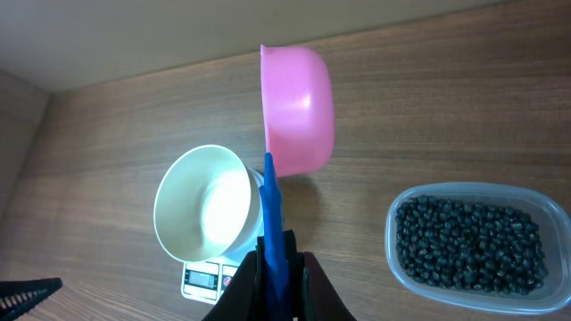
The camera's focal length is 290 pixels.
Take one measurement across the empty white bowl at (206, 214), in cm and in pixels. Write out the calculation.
Real size ~ 16.5 cm
Edge pixels: (207, 261), (209, 145)
Apparent size = sqrt((209 - 207)**2 + (261 - 145)**2) = 116 px
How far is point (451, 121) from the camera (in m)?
0.40
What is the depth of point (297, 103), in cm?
11.7
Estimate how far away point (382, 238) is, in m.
0.39
